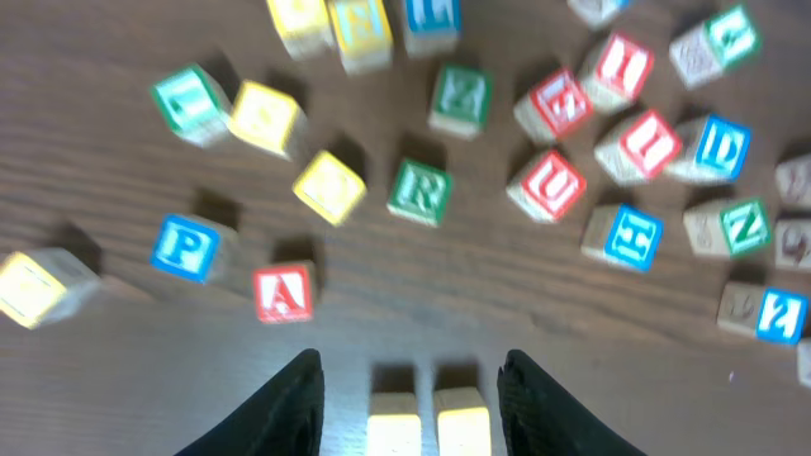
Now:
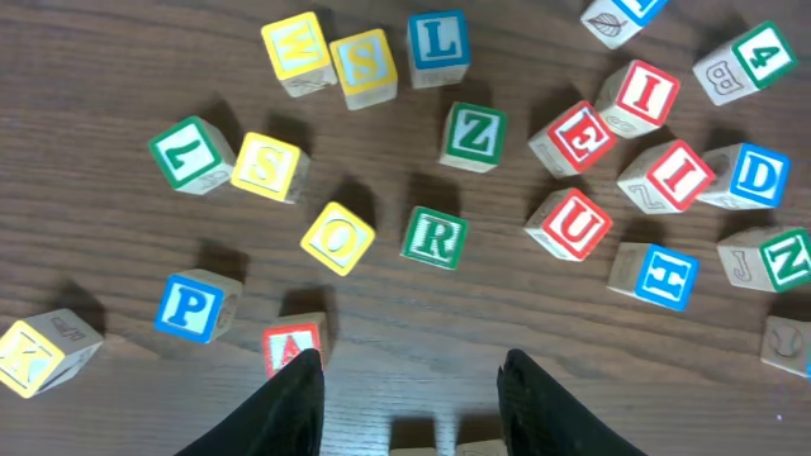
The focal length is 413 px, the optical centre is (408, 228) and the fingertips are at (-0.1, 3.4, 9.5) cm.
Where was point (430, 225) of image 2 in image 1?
[416, 177]
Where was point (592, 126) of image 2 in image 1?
[571, 95]
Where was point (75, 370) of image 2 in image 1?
[72, 306]
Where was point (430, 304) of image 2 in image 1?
[414, 258]
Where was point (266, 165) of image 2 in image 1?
[263, 117]
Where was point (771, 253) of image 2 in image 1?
[729, 221]
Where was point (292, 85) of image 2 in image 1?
[290, 41]
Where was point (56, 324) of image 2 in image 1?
[54, 261]
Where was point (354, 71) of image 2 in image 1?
[351, 31]
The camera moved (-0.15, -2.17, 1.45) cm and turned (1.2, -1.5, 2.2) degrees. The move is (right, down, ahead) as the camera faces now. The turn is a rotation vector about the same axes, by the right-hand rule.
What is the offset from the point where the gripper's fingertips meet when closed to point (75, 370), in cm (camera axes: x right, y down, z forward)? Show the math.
Match in image 1: (72, 306)
Lens distortion: small
Corrected for the turn = (72, 306) rotated by (-1.2, 1.5, -2.2) degrees = (91, 326)
Parallax in y = 326 - 370 = -44 px
Pixels from centre = 326 - 228 = 98 px
Depth = (focal length * move down - pixels from centre * move ahead) / parallax = (413 * (-2.17) - 98 * 1.45) / (-44) = (-896.21 - 142.1) / (-44) = -1038.31 / (-44) = 23.6 cm
Right of the camera: about -19.3 cm
Down from the camera: about 8.2 cm
From the fingertips = (right, down, depth) - fingertips = (-19.3, 8.2, 23.6) - (-0.1, 3.4, 9.5) = (-19.2, 4.8, 14.1) cm
Between the fingers? no
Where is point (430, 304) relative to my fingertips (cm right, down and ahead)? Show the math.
Match in image 1: (414, 258)
Lens distortion: small
Corrected for the turn = (414, 258) rotated by (-1.2, 1.5, -2.2) degrees = (426, 266)
Parallax in y = 266 - 304 = -38 px
Pixels from centre = 266 - 228 = 38 px
Depth = (focal length * move down - pixels from centre * move ahead) / parallax = (413 * (-2.17) - 38 * 1.45) / (-38) = (-896.21 - 55.1) / (-38) = -951.31 / (-38) = 25.0 cm
Right of the camera = (x - centre x) * depth / focal length = (430 - 408) * 25.0 / 413 = 1.3 cm
Down from the camera = (y - centre y) * depth / focal length = (304 - 228) * 25.0 / 413 = 4.6 cm
From the fingertips = (right, down, depth) - fingertips = (1.3, 4.6, 25.0) - (-0.1, 3.4, 9.5) = (1.4, 1.2, 15.5) cm
Between the fingers? no
